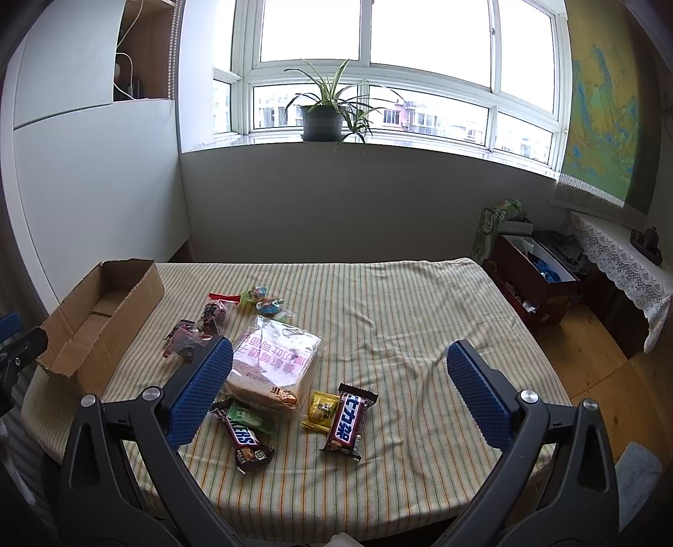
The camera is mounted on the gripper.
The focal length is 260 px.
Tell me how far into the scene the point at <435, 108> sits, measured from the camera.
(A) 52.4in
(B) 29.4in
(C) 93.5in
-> A
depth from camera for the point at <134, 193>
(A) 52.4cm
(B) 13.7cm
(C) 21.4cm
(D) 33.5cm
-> A
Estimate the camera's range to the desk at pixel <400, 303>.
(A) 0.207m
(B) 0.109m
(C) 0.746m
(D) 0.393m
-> D
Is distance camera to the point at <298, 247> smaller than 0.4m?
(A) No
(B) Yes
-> A
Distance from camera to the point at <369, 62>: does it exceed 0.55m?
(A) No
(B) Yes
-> B
